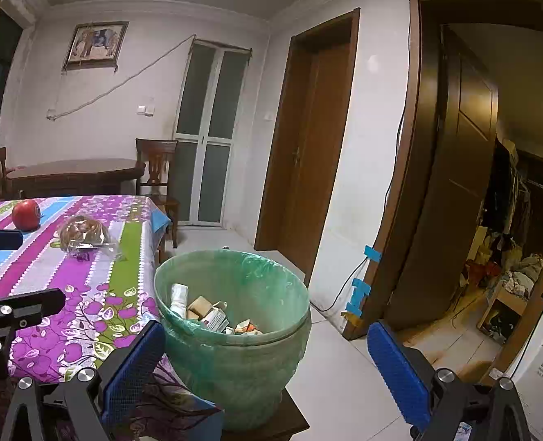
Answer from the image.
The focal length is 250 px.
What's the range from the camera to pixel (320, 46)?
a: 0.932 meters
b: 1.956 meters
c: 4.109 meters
b
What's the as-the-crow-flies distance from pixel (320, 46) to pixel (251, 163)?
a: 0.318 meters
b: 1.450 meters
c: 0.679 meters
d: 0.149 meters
b
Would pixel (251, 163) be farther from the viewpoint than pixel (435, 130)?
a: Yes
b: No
a
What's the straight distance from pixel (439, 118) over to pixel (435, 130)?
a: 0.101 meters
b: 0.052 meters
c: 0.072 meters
a
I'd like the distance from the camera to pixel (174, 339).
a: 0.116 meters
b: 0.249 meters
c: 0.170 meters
b
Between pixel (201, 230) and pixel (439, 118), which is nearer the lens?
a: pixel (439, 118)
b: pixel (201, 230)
a
